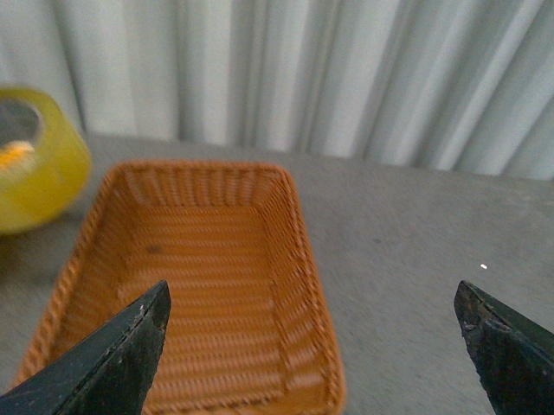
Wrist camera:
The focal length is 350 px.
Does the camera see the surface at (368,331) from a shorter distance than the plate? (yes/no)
Not visible.

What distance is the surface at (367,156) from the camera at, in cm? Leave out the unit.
73.7

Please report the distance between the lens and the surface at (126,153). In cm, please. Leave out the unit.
56.3

